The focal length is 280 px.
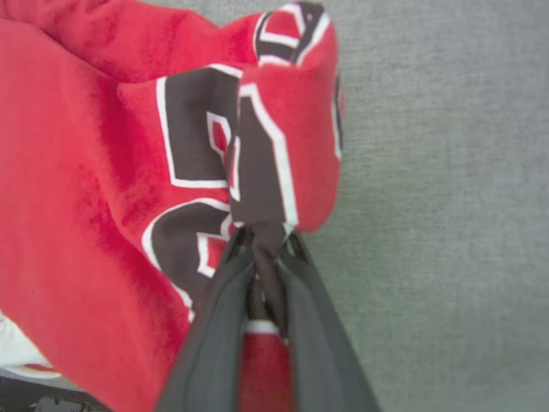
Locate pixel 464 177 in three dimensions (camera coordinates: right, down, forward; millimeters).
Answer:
(82, -12, 122)

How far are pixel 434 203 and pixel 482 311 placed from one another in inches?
1.98

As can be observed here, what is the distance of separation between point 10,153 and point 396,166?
17.5 centimetres

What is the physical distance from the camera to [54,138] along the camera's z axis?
11.5cm

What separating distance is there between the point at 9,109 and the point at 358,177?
0.164 meters

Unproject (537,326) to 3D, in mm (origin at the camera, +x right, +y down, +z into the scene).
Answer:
(112, 51, 118)

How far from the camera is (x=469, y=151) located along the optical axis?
12.2 centimetres

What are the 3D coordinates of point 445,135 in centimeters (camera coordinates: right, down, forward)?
(7.4, -3.1, 12.3)

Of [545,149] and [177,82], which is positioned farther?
[545,149]

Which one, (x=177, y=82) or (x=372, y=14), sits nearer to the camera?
(x=177, y=82)

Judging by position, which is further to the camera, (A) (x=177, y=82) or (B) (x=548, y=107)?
(B) (x=548, y=107)

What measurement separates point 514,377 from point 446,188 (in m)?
0.086

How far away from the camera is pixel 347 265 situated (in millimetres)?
127

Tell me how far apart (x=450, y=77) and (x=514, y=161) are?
0.045 meters

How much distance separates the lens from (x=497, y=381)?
119 mm

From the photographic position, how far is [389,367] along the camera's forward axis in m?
0.124

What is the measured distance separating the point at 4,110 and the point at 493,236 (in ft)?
0.744

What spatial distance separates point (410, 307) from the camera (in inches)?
4.90

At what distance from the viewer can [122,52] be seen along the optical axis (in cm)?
12.0

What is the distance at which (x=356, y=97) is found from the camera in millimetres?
127

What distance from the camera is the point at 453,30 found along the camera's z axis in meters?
0.124
